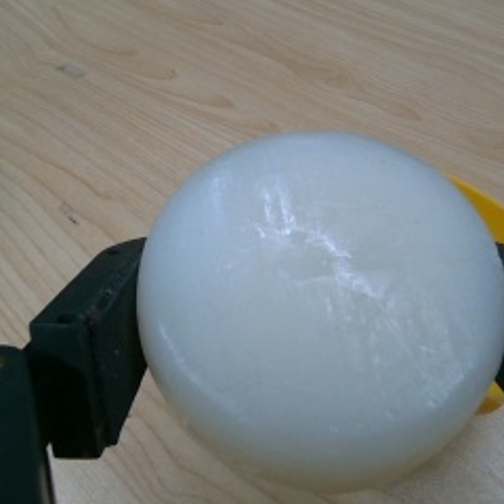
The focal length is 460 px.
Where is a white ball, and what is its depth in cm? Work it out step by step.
Pixel: (324, 297)
Edges: (192, 177), (450, 435)
Apparent size = sqrt((450 - 192)**2 + (435 - 177)**2) = 365 px
Real size ~ 6.0 cm
Depth = focal length * real size / apparent size = 460 * 6.0 / 365 = 7.6 cm
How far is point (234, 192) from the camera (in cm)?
7.9
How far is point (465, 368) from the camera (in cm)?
7.0
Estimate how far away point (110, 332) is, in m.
0.07
